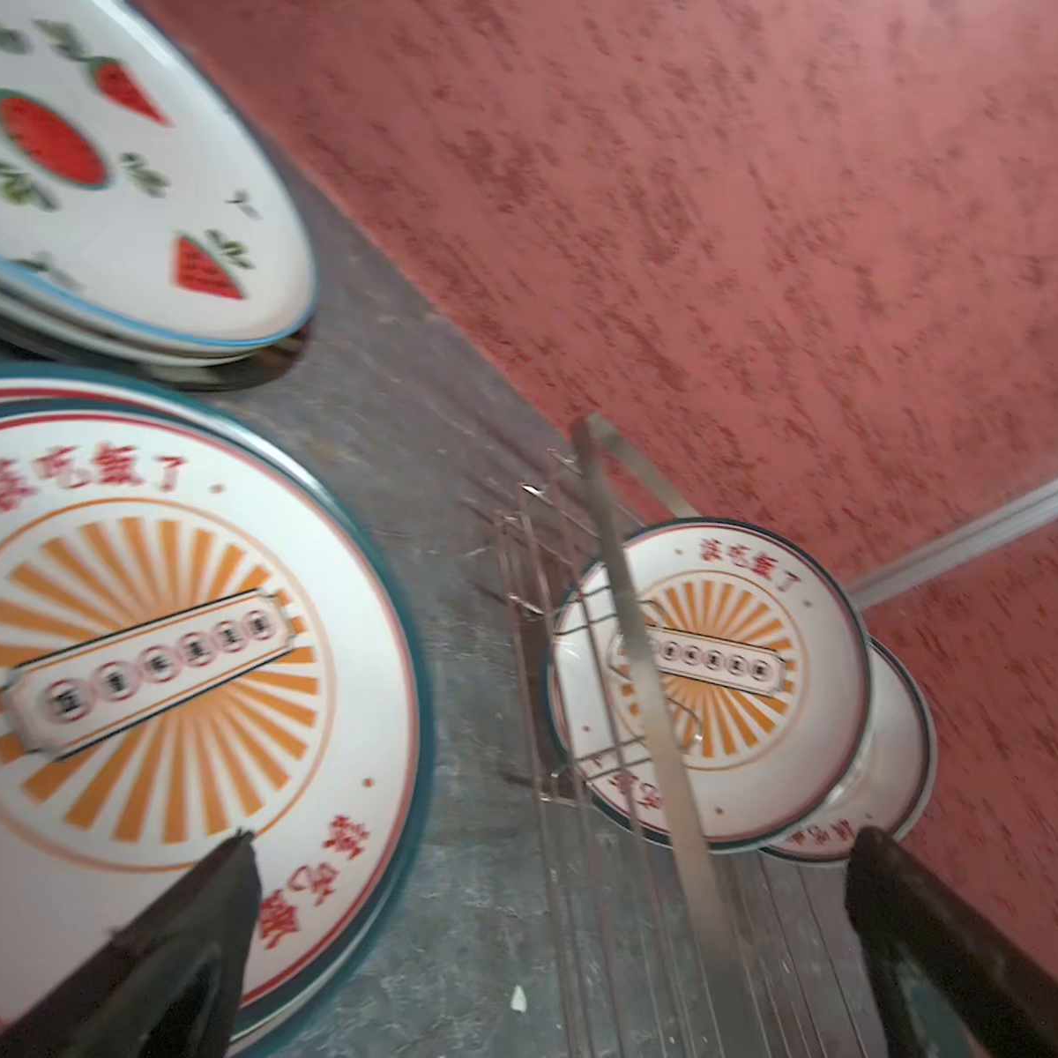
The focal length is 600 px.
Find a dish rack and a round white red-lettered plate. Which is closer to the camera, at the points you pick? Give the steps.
Dish rack: pixel (704, 949), depth ≈ 19.4 cm
Round white red-lettered plate: pixel (886, 802), depth ≈ 41.4 cm
Depths: 19.4 < 41.4
Answer: dish rack
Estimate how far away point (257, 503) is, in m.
0.24
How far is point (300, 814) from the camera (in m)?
0.20
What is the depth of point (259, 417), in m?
0.30
